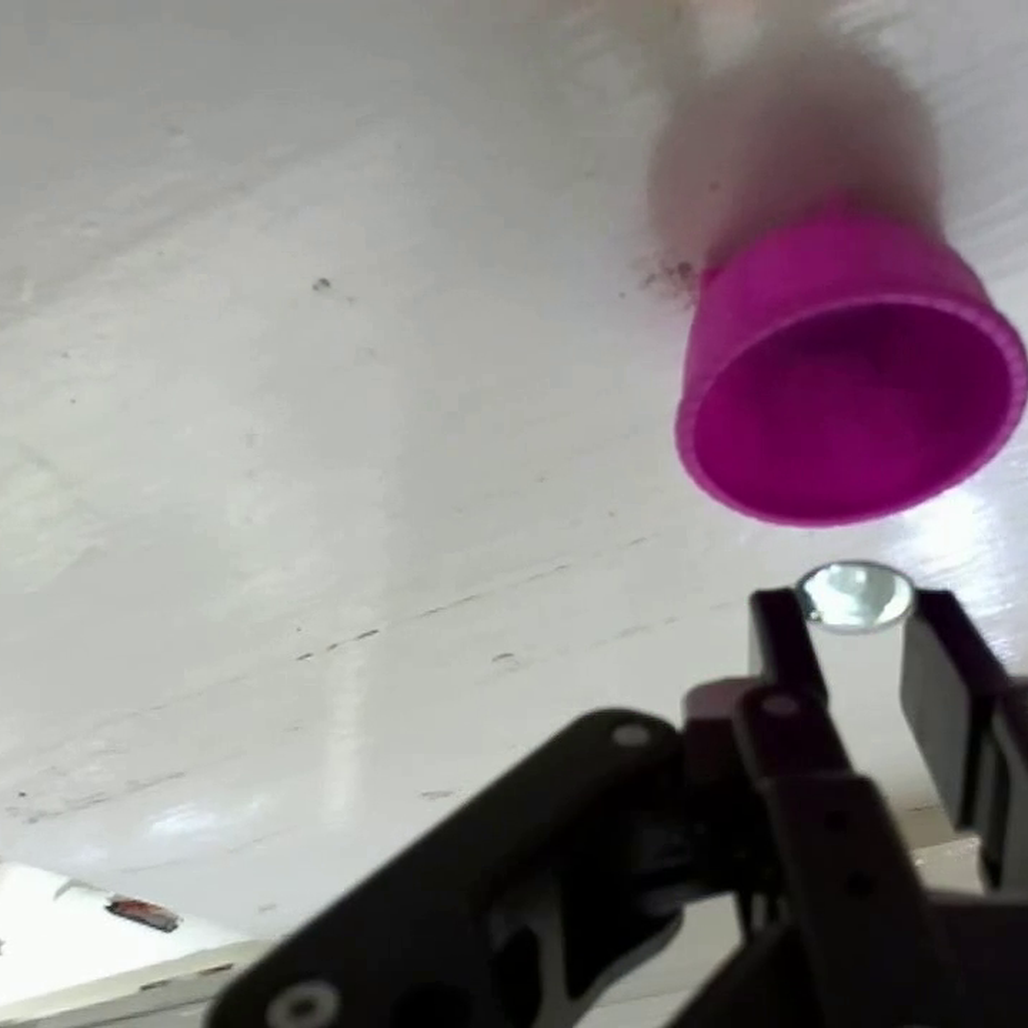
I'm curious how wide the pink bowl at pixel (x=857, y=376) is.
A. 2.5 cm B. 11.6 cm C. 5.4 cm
C
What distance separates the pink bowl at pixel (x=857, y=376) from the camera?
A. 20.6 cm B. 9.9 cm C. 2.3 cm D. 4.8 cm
A
